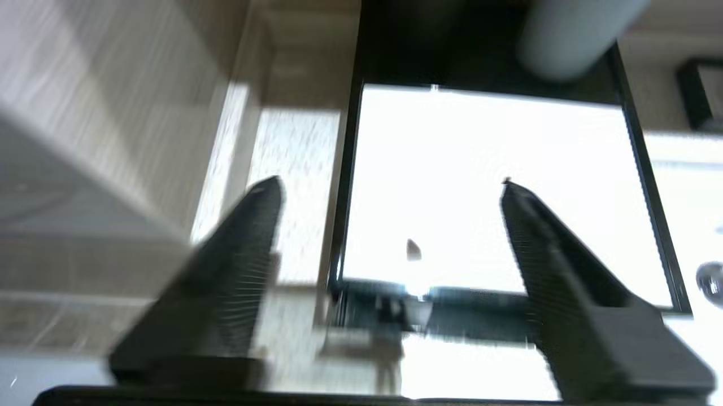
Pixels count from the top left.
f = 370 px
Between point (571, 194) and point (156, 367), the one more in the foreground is point (156, 367).
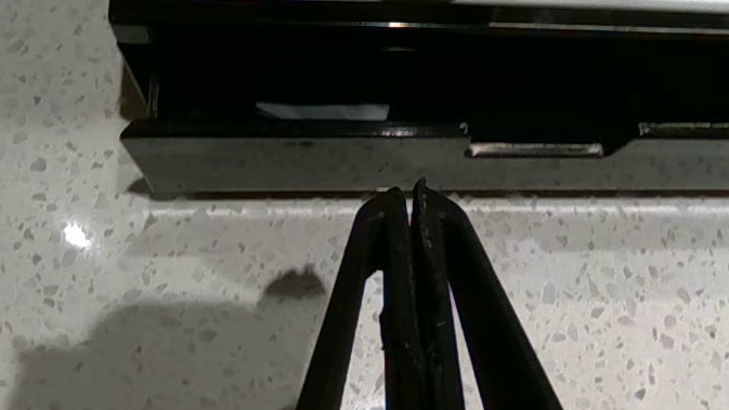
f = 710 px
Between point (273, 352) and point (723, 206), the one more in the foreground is point (273, 352).
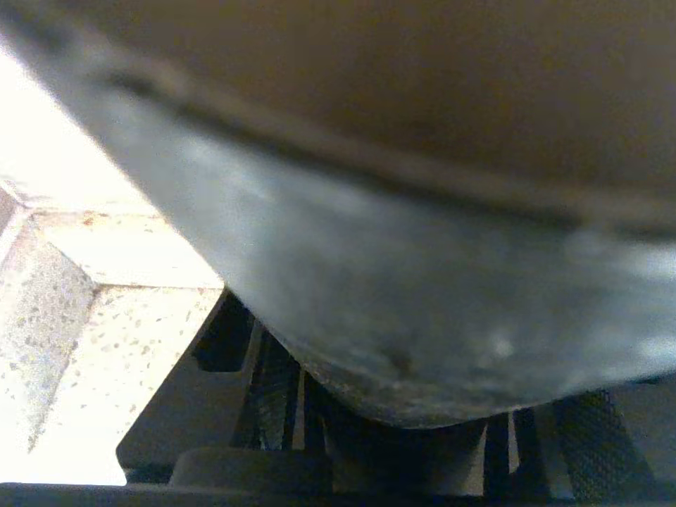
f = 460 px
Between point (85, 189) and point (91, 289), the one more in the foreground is point (85, 189).
